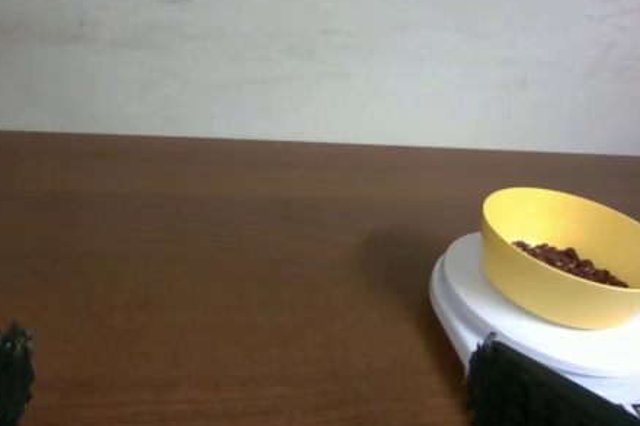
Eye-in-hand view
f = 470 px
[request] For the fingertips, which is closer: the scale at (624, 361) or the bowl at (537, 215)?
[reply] the scale
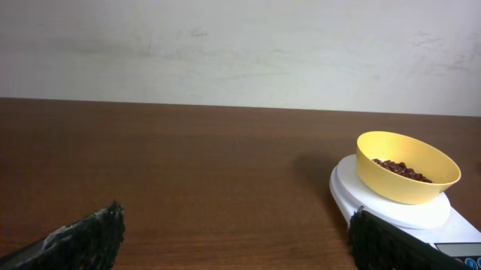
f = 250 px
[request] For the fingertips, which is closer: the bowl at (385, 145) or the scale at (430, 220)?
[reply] the scale
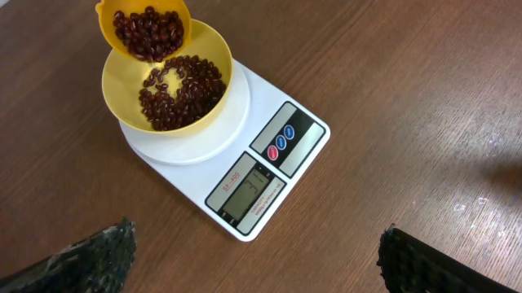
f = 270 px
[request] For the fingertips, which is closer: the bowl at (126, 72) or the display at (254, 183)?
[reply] the display
